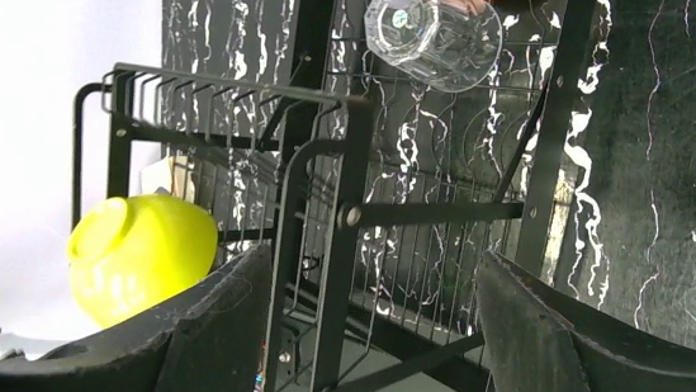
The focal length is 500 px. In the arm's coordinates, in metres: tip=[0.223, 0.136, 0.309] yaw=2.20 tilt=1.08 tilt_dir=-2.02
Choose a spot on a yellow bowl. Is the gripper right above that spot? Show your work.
Yellow bowl: at (143, 249)
Spot straight below the gripper: (636, 223)
Offset right in the picture: about -0.233 m
Offset up in the picture: about -0.014 m
Picture right, in the arm's axes = (cos(yaw), sin(yaw)) = (cos(2.20), sin(2.20)) = (-0.589, 0.808)
Picture up, in the arm's axes = (-sin(yaw), cos(yaw)) = (-0.808, -0.589)
Move = offset right * picture right + offset up * picture up = -0.233 * (-0.589, 0.808) + (-0.014) * (-0.808, -0.589) = (0.149, -0.180) m
Target = tip + move = (0.223, 0.136) + (0.149, -0.180) = (0.372, -0.044) m
Length of the move = sqrt(0.149^2 + (-0.180)^2) = 0.234 m
Lined up (within 0.02 m)? 0.234 >= 0.02, so no
